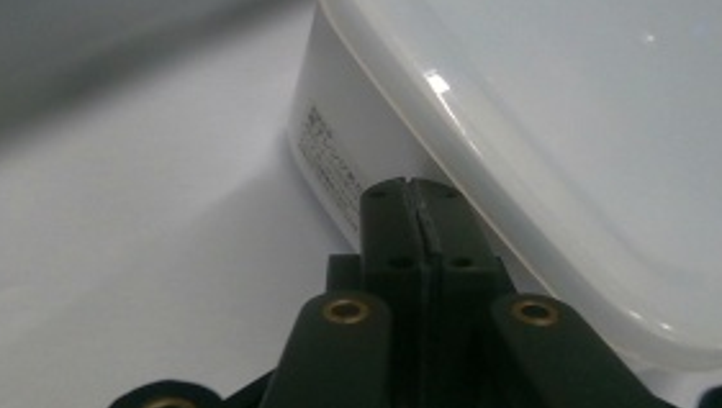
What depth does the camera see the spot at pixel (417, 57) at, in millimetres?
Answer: 112mm.
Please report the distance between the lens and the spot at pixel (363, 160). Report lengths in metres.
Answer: 0.121m.
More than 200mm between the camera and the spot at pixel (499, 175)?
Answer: No.
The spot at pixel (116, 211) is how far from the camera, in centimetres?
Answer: 13.2cm.
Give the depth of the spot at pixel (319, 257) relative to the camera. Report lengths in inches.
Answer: 5.6in.
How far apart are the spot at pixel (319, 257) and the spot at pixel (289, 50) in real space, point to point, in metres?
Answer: 0.070m.
